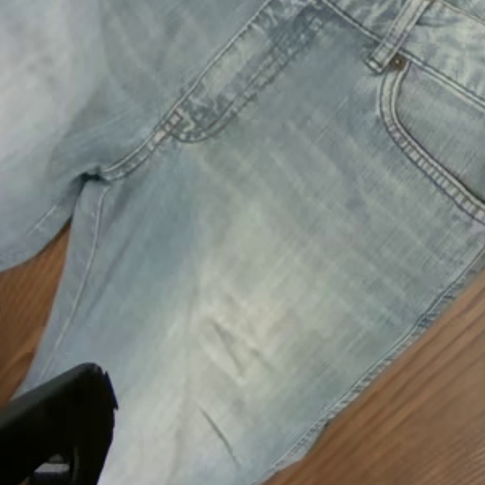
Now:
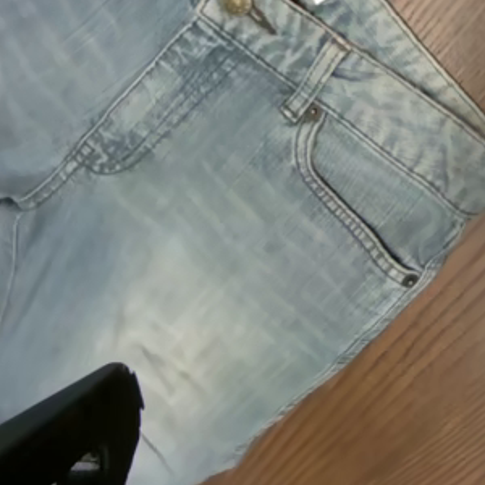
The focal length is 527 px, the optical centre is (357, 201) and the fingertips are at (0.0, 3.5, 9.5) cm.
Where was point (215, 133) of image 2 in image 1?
[301, 91]
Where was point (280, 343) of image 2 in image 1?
[358, 309]
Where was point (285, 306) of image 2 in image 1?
[365, 265]
